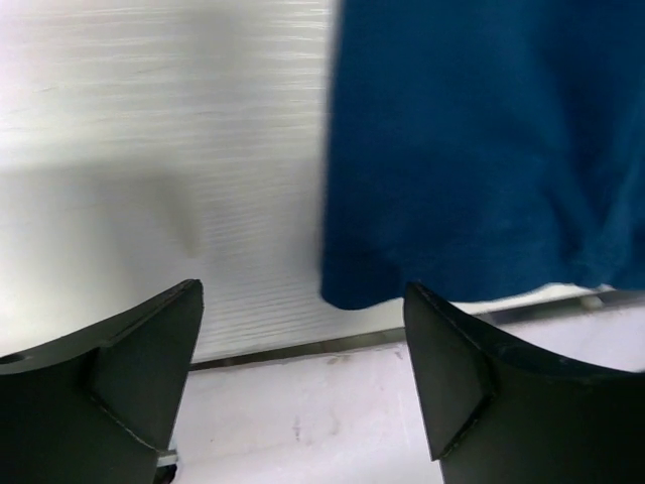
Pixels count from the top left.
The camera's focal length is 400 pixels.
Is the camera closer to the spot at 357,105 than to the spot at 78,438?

No

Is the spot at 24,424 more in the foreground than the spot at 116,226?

Yes

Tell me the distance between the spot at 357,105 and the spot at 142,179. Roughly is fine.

3 inches

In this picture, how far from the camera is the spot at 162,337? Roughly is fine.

4 inches

